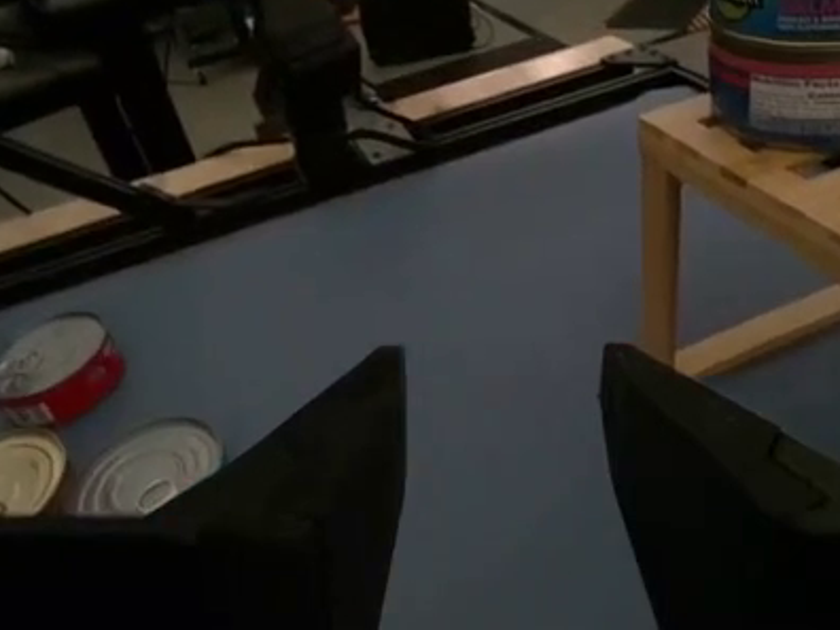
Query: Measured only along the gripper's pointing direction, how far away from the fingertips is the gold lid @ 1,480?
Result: Still 20.6 cm.
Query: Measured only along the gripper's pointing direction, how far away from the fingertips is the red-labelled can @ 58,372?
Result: Still 30.3 cm.
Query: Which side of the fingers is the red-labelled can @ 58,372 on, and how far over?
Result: 26.4 cm left, approximately.
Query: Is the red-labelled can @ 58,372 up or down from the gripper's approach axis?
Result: It's down.
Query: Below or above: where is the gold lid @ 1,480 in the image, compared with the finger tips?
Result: In the image, the gold lid @ 1,480 is below the finger tips.
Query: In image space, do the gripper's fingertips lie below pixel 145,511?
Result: No.
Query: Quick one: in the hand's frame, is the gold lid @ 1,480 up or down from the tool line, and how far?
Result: The gripper should go 18.9 cm down.
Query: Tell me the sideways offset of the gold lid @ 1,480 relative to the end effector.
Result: Should be 24.7 cm left.
